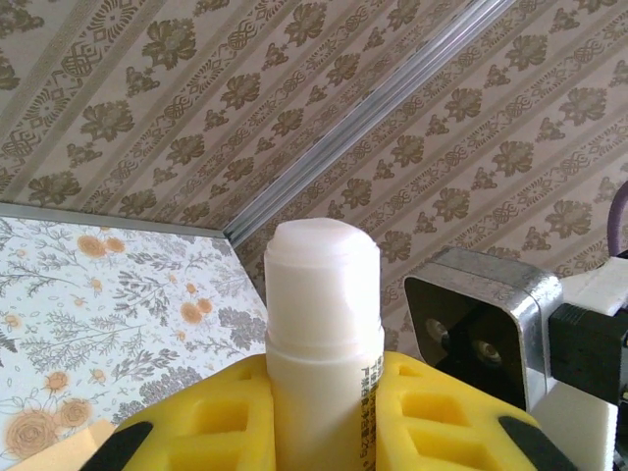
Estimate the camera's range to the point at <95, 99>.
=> 46.8cm
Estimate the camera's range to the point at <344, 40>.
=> 61.8cm
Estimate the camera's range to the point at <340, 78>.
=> 68.9cm
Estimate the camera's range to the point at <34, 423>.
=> 36.7cm
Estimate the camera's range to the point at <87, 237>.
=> 56.1cm
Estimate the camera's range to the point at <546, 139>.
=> 67.5cm
